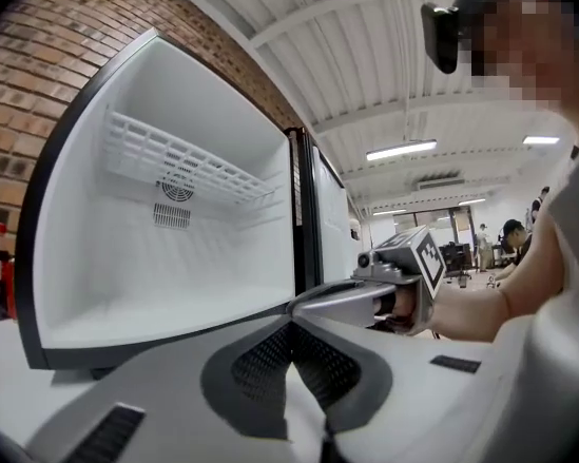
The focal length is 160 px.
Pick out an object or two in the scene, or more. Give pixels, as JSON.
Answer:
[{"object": "wire shelf", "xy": [190, 166]}]

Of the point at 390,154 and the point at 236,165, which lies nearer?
the point at 236,165

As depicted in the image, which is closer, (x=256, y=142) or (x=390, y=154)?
(x=256, y=142)

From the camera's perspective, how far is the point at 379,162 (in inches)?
110.82

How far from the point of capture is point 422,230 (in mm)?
142

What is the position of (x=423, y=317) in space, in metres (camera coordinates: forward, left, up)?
(0.117, -0.133, -0.083)

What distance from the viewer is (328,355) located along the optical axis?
0.196ft

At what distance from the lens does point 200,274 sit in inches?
14.21

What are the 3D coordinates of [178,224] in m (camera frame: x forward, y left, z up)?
(0.334, 0.265, 0.020)

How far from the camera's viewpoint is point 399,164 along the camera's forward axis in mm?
2678

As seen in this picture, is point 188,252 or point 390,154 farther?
point 390,154

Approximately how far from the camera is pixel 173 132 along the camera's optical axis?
290 millimetres

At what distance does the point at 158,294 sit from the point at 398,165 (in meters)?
3.72

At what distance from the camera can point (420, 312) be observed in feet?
0.39

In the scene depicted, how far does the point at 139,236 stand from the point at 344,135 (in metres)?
2.74

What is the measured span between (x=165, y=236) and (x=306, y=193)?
34.0 centimetres

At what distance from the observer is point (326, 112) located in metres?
1.88

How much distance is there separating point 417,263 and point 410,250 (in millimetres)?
14
